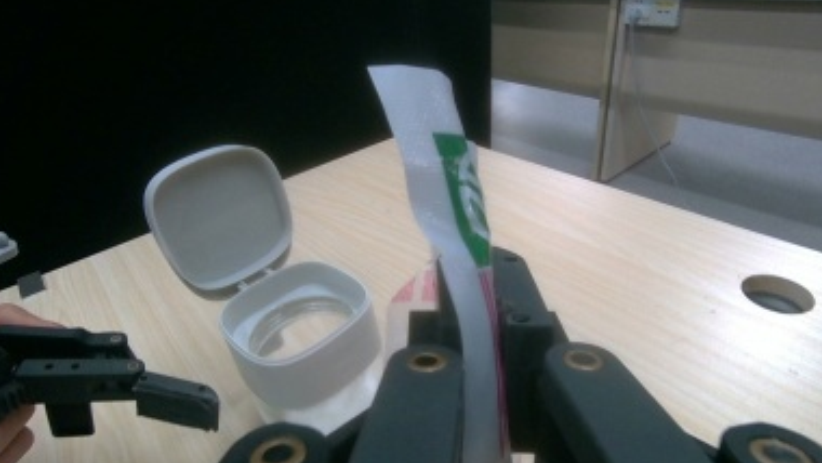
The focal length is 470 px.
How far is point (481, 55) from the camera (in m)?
1.30
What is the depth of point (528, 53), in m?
1.81
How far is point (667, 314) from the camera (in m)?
0.37
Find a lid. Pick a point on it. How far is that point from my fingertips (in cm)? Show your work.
Where the fingertips would meet: at (469, 278), depth ≈ 11.2 cm
Lid: at (215, 202), depth ≈ 25.7 cm
Forward = object depth − fingertip depth = 25.7 − 11.2 = 14.5 cm
Right of the fingertips ≈ -12.8 cm
Down from the fingertips ≈ -3.3 cm
Straight-line distance = √(forward² + right² + down²) = √(14.5² + (-12.8)² + (-3.3)²) = 19.6 cm
